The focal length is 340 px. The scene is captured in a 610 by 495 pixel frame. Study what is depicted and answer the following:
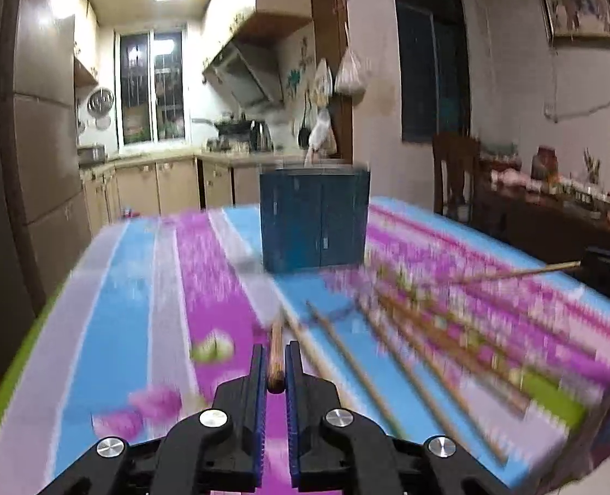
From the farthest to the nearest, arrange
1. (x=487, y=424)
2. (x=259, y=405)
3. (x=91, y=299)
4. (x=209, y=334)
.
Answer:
(x=91, y=299), (x=209, y=334), (x=487, y=424), (x=259, y=405)

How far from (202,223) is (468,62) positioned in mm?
2440

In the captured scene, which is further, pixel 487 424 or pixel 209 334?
pixel 209 334

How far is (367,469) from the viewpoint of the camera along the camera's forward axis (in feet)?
0.170

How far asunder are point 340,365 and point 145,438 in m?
0.169

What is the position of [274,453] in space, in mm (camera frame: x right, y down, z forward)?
(-17, 133, 187)

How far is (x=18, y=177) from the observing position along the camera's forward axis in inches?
23.02

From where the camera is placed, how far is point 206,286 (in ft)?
1.352

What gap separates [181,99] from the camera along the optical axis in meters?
3.222

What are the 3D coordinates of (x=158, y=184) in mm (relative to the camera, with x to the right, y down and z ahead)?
(-1341, -597, 2872)

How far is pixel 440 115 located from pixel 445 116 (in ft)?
0.198

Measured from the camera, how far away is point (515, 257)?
20.84 inches

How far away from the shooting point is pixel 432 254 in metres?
0.535

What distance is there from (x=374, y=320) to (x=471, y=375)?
0.397ft

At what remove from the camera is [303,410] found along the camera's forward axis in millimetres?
73

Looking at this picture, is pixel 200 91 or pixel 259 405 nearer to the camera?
pixel 259 405

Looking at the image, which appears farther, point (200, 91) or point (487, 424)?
point (200, 91)

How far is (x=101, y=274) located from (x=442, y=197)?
6.665 ft

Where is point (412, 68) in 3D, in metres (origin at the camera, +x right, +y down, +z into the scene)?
(0.687, -1.116, 1.816)

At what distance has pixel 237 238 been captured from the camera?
0.593 meters

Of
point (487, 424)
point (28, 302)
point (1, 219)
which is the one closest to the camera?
point (487, 424)

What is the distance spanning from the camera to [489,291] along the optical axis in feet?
1.322

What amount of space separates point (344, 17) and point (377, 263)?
1574 mm
